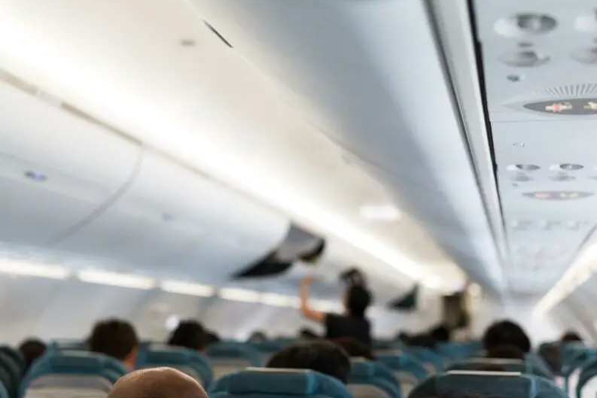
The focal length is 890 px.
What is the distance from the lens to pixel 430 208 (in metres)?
7.08

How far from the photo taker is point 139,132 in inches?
253

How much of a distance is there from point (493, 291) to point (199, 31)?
55.5ft

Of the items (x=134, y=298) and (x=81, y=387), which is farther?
(x=134, y=298)

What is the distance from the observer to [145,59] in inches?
230

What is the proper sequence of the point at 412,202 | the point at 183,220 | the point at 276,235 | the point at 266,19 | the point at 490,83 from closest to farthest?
1. the point at 266,19
2. the point at 490,83
3. the point at 412,202
4. the point at 183,220
5. the point at 276,235

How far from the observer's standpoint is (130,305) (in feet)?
40.2

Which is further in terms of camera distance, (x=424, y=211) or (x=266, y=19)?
(x=424, y=211)

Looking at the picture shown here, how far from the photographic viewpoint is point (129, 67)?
595 centimetres

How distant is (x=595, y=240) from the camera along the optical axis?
9118mm

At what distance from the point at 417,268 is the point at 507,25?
72.1 ft

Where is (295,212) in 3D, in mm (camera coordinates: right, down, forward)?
(-37, 167, 11035)

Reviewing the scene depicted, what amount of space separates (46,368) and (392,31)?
3.78 m

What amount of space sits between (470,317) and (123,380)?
1083 inches

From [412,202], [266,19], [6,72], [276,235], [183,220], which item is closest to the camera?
[266,19]

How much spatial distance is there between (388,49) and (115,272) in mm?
7552

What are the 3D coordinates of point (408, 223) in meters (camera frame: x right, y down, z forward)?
(1.82, 0.41, 14.71)

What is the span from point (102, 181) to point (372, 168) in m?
2.05

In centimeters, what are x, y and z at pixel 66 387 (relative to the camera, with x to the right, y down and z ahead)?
(-140, 114, 547)

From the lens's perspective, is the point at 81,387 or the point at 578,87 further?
the point at 81,387

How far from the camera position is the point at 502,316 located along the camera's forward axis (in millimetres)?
27073

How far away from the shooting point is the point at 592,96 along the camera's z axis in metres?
3.36

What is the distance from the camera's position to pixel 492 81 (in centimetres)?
314
